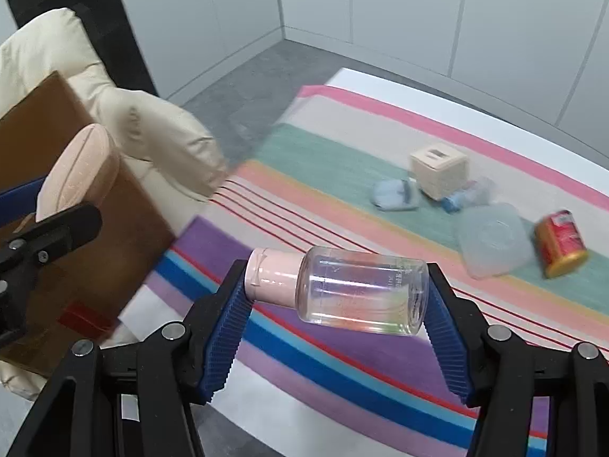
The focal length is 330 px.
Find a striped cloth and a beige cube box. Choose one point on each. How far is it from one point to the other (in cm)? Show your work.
Striped cloth: at (303, 192), depth ≈ 40.5 cm
Beige cube box: at (438, 166), depth ≈ 34.8 cm
Offset in the image plane ≈ 15.6 cm
Depth offset = 40.5 - 34.8 = 5.7 cm
Straight-line distance = sqrt(offset in the image plane^2 + depth offset^2) = sqrt(15.6^2 + 5.7^2) = 16.6 cm
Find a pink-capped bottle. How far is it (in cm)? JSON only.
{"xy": [356, 290], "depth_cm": 9.8}
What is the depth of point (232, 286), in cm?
9.7
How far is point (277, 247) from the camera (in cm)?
35.8
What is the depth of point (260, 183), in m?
0.417
